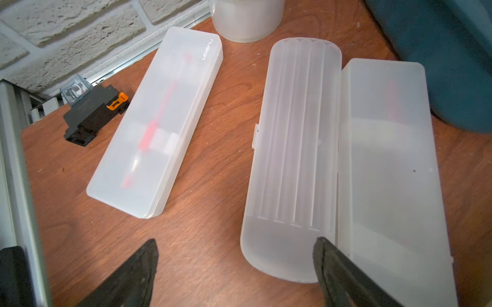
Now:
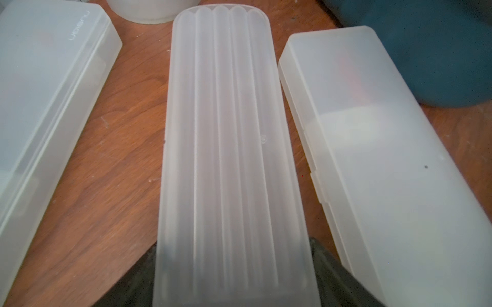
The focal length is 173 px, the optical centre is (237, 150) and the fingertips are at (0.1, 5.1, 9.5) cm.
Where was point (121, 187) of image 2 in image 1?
[223, 152]
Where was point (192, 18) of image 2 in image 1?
[284, 47]
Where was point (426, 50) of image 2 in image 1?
[457, 87]
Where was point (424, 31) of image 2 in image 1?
[456, 74]
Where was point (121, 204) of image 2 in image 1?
[223, 162]
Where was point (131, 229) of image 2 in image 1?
[229, 176]
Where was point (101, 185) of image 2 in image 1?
[212, 149]
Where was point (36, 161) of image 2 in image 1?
[186, 131]
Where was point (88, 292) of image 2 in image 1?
[206, 204]
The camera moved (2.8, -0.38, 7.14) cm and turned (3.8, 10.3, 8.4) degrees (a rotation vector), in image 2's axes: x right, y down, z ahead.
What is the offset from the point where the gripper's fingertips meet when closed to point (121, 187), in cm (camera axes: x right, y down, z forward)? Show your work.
Match in image 1: (223, 152)
Lens distortion: small
With the camera's turn undone = (223, 152) rotated by (-3.8, -10.3, -8.4) degrees = (192, 168)
Disparity in x = 192 - 121 = 71 px
Pixels from centre = 192 - 237 = -45 px
Depth = (focal length * move right - pixels from centre * move ahead) / disparity = (173 * 2.8 - (-45) * 7.14) / 71 = (484.4 - (-321.3)) / 71 = 805.7 / 71 = 11.3 cm
Right of the camera ~ -7.6 cm
Down from the camera ~ 2.2 cm
From the fingertips = (right, down, depth) - fingertips = (-7.6, 2.2, 11.3) - (0.1, 5.1, 9.5) = (-7.7, -2.9, 1.8) cm
Between the fingers? no
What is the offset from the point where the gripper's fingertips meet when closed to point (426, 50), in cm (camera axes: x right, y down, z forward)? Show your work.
Match in image 1: (457, 87)
Lens distortion: small
With the camera's turn undone = (457, 87) rotated by (-3.8, -10.3, -8.4) degrees = (379, 86)
Disparity in x = 379 - 426 = -47 px
Pixels from centre = 379 - 237 = 142 px
Depth = (focal length * move right - pixels from centre * move ahead) / disparity = (173 * 2.8 - 142 * 7.14) / (-47) = (484.4 - 1013.88) / (-47) = -529.48 / (-47) = 11.3 cm
Right of the camera ~ 12.4 cm
Down from the camera ~ -6.2 cm
From the fingertips = (right, down, depth) - fingertips = (12.4, -6.2, 11.3) - (0.1, 5.1, 9.5) = (12.3, -11.3, 1.8) cm
Between the fingers? no
